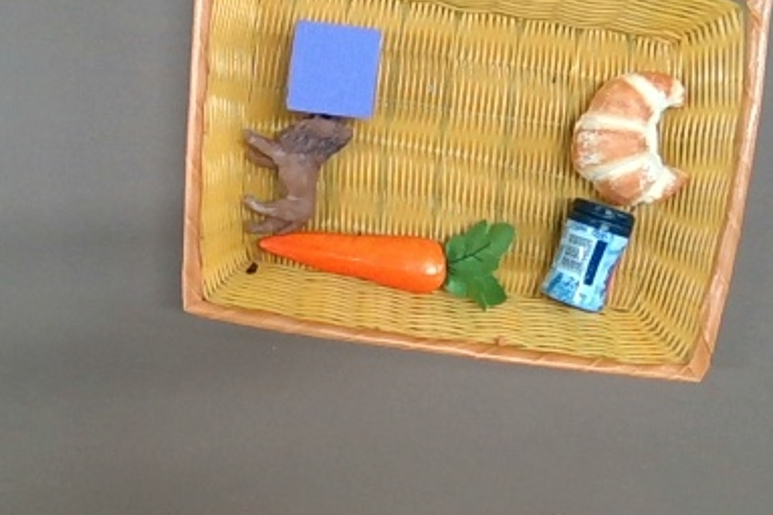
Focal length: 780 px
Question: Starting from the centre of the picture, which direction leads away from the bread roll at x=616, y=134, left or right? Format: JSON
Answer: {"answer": "left"}

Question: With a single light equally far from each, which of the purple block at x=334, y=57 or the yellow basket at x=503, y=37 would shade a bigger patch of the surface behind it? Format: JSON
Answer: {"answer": "the yellow basket"}

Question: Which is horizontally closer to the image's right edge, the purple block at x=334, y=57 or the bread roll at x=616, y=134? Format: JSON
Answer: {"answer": "the bread roll"}

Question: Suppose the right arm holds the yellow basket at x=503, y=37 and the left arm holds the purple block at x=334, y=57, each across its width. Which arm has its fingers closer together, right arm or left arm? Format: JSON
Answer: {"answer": "left arm"}

